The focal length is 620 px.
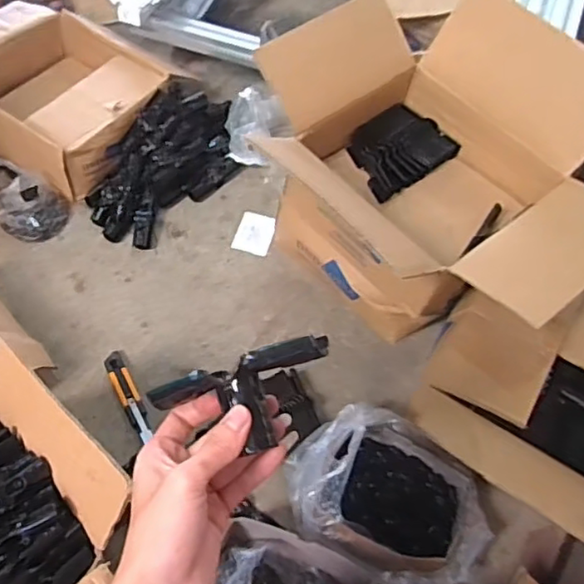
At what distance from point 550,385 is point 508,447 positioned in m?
0.18

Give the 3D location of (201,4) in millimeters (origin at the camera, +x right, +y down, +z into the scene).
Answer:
(-208, -620, 1450)

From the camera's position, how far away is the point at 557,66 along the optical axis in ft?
3.23

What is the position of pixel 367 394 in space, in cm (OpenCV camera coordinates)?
(12.3, 17.5, 106.7)

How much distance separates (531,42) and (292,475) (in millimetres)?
697

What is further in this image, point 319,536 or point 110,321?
point 110,321

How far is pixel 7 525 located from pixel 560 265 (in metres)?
0.79

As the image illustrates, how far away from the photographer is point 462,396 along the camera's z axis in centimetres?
93.0

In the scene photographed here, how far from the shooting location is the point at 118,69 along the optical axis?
4.139 ft

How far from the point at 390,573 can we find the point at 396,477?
142mm

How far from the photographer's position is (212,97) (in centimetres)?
143.6

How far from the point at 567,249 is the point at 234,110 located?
2.178 feet

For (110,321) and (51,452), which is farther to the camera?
(110,321)

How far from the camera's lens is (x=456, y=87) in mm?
1087

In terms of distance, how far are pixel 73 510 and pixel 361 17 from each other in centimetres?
86.1

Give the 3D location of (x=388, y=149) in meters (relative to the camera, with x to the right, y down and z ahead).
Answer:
(0.151, -0.229, 1.112)

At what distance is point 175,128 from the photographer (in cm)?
124.0

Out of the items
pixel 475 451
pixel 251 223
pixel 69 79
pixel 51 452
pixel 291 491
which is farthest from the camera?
pixel 69 79

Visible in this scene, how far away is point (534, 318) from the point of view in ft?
2.80

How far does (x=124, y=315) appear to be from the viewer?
42.16 inches

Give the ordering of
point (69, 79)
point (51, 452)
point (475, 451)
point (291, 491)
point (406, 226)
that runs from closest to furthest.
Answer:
point (51, 452), point (475, 451), point (291, 491), point (406, 226), point (69, 79)

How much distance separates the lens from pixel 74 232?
116.5 centimetres
